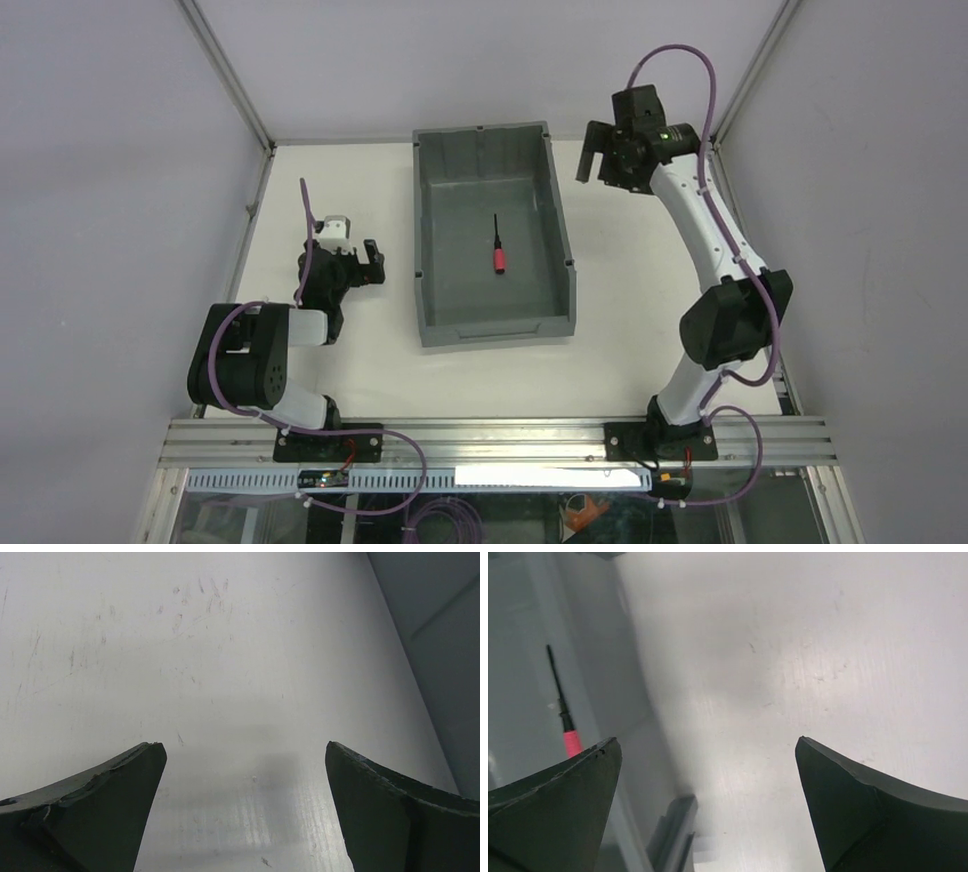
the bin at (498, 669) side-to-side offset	Left: 0.27 metres
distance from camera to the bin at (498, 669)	0.38 metres
